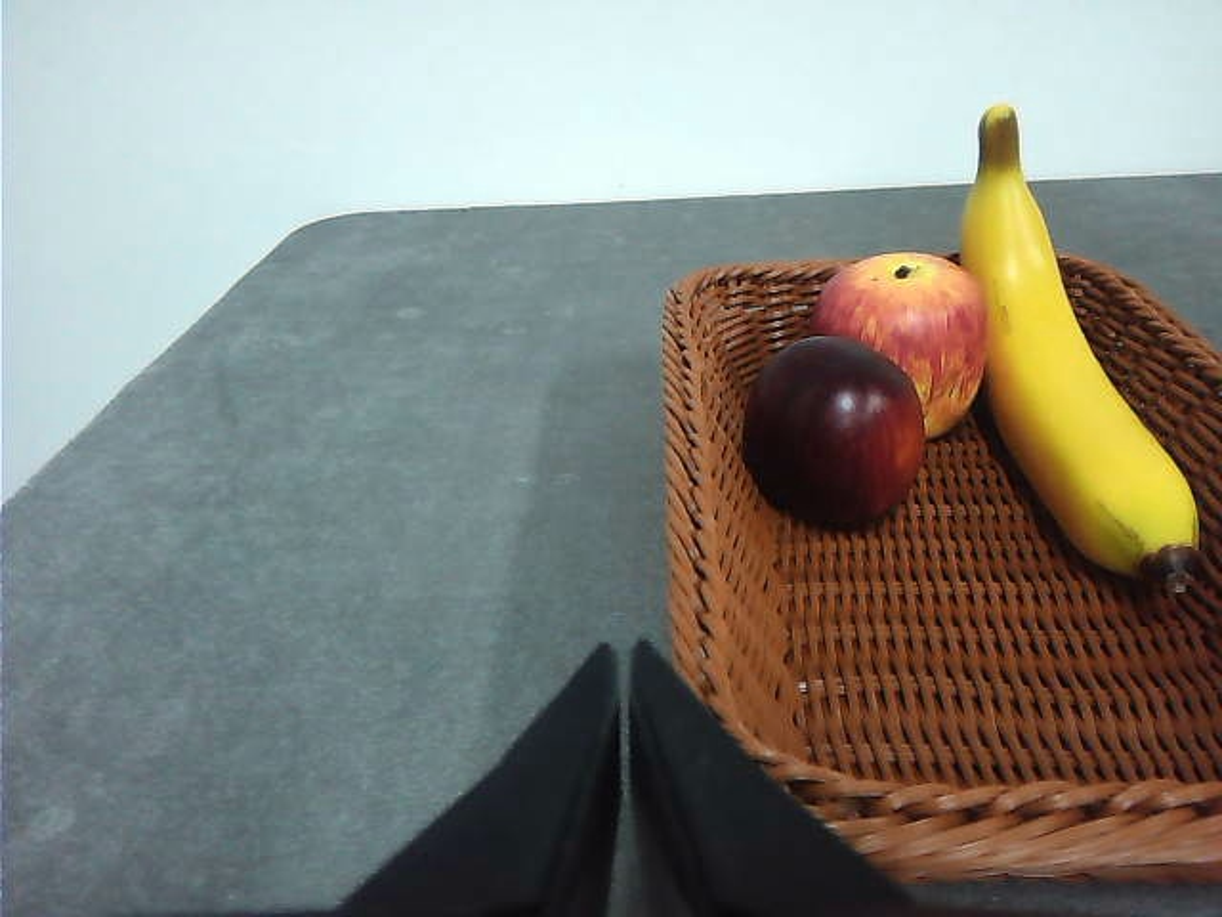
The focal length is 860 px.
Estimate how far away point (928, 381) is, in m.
0.328
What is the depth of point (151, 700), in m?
0.275
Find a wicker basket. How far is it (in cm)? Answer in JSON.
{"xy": [736, 633], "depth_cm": 21.8}
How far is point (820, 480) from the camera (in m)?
0.298
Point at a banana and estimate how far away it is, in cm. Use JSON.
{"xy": [1064, 392], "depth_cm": 31.5}
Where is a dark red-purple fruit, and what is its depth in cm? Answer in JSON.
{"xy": [835, 430], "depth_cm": 28.9}
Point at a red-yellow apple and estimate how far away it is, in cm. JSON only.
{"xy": [911, 325], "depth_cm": 32.4}
